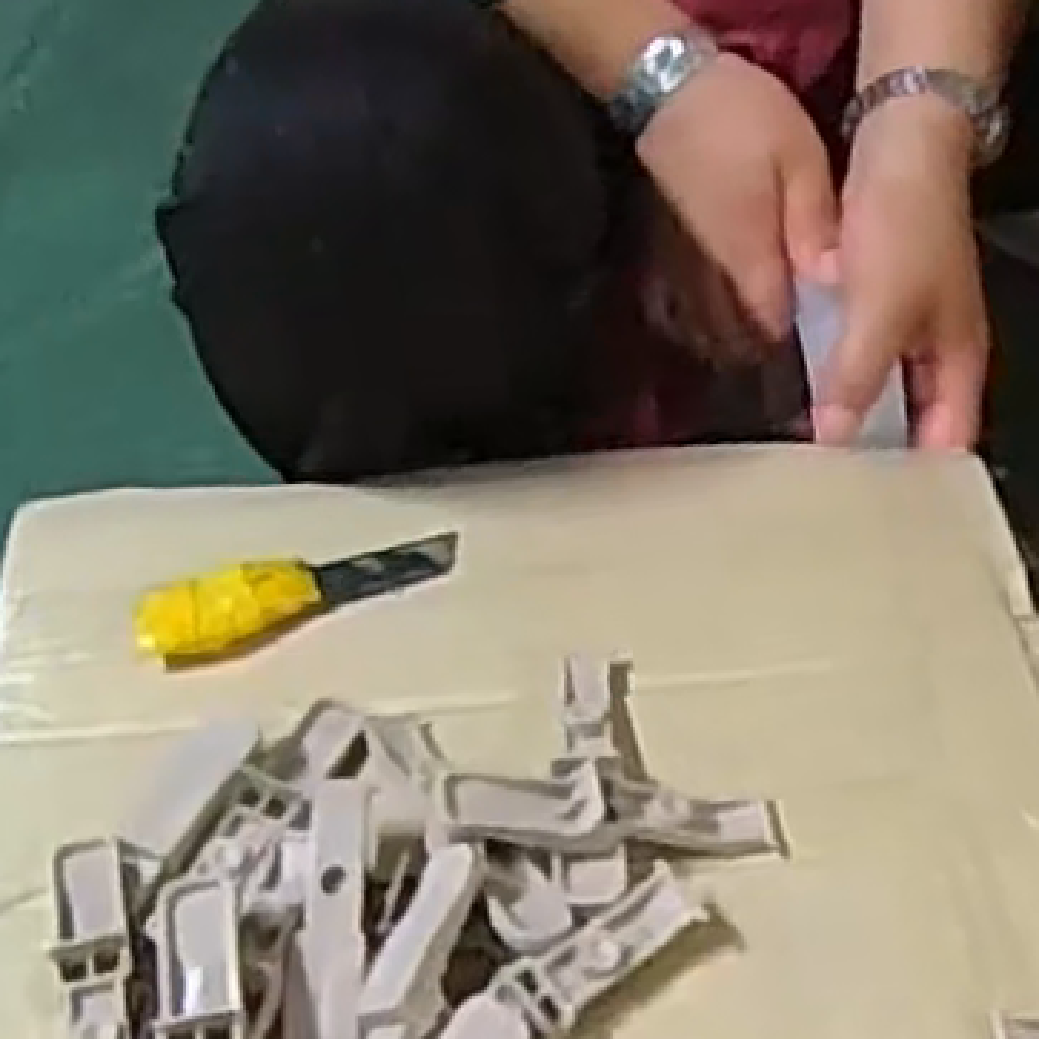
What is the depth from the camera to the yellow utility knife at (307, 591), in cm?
64.7
